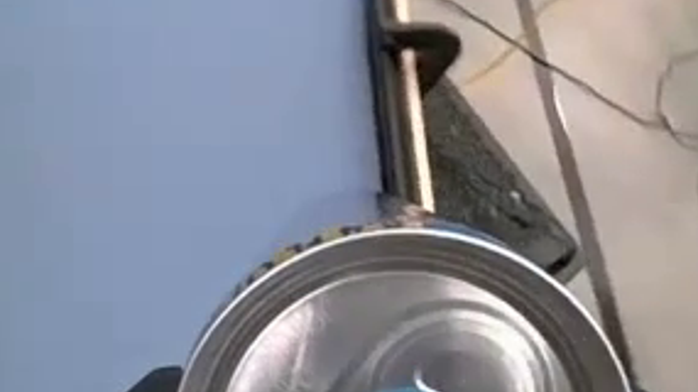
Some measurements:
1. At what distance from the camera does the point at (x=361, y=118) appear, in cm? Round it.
Its depth is about 59 centimetres.
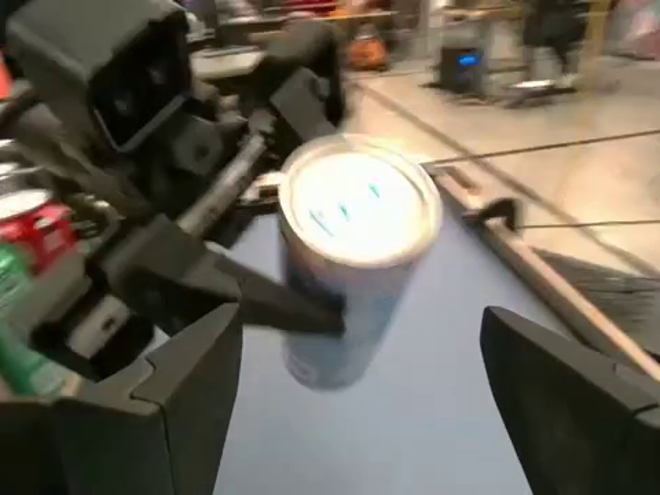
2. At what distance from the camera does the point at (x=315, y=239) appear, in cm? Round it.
Its depth is about 14 centimetres.
